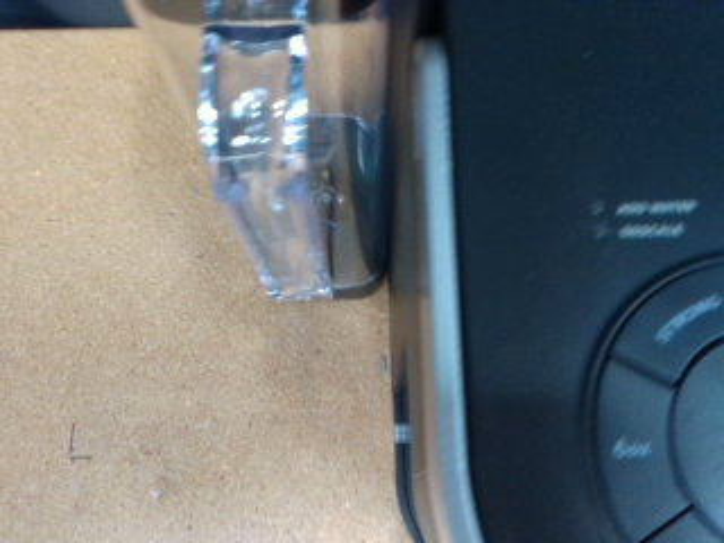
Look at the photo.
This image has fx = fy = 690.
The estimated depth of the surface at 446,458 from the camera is 125 millimeters.
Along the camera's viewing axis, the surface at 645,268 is 133 millimeters out.
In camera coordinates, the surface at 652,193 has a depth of 138 millimeters.
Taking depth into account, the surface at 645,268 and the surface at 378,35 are 110 millimeters apart.
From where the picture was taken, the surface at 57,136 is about 488 millimeters away.
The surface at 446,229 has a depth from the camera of 137 millimeters.
